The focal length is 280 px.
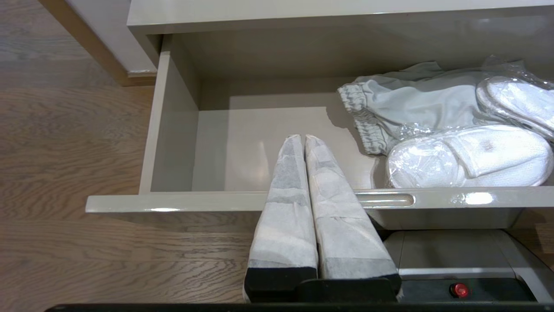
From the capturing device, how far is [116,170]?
0.978 metres

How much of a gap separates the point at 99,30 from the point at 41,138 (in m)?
0.499

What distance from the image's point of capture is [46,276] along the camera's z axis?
2.947 ft

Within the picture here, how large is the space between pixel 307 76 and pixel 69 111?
99.3 cm

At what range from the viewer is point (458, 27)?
42.8 centimetres

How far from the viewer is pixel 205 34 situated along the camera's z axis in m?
0.444

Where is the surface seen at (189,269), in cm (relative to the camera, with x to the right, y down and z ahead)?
(-26.7, 33.3, 85.2)

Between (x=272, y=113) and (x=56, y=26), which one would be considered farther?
(x=56, y=26)

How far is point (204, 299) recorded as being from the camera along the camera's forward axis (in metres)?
0.811

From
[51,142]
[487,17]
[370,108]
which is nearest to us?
[487,17]

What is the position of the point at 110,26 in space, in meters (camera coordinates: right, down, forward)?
(-0.507, -0.403, 0.844)

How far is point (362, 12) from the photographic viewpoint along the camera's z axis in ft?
1.204

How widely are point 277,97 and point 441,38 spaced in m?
0.303

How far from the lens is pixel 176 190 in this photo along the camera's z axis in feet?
1.493

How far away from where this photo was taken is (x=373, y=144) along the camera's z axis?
0.511m

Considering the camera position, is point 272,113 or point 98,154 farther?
point 98,154

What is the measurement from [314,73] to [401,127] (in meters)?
0.200

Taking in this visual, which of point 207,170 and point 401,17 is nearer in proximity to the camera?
point 401,17

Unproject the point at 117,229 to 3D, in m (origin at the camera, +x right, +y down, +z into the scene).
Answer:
(-0.522, 0.224, 0.909)

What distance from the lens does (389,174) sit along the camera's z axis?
46.5 centimetres

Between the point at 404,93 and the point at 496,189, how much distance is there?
0.272 meters

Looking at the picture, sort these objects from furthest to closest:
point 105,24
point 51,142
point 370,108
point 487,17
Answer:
point 51,142, point 105,24, point 370,108, point 487,17

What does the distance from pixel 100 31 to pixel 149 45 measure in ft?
2.007
